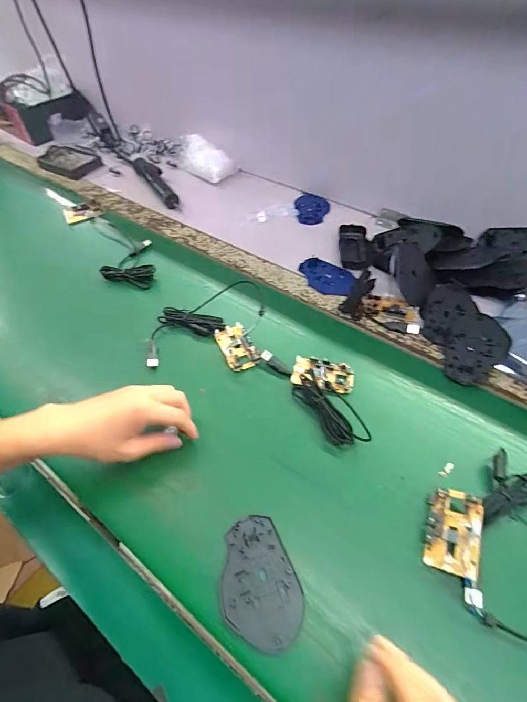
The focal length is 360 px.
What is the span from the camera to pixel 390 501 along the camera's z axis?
0.386 meters

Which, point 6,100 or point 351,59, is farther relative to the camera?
point 6,100

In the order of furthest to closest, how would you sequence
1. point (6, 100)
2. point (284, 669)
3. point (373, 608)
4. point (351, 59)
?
point (6, 100), point (351, 59), point (373, 608), point (284, 669)

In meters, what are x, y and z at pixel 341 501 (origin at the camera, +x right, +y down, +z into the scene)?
(0.086, 0.167, 0.395)

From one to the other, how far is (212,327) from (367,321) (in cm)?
23.6

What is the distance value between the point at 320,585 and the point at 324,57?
1.063m

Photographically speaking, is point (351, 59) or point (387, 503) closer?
point (387, 503)

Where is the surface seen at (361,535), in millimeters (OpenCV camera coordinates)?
(103, 193, 373)

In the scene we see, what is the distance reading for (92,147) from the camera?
101.1 cm

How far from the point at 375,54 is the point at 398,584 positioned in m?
0.994

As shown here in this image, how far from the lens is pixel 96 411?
37.3 centimetres

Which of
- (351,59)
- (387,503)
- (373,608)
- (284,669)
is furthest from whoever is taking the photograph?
(351,59)

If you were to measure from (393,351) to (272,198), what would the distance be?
0.448 metres

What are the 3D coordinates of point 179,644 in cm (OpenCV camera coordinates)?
(-7.4, 26.1, 31.8)

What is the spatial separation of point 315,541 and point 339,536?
2.6 centimetres

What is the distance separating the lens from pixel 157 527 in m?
0.384

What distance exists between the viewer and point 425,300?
560 millimetres

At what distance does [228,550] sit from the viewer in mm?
361

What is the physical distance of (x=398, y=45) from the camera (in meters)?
0.766

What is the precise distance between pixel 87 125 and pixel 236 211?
0.618m

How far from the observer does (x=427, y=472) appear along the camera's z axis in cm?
40.3

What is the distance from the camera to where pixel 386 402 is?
18.16 inches

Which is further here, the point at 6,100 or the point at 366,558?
the point at 6,100
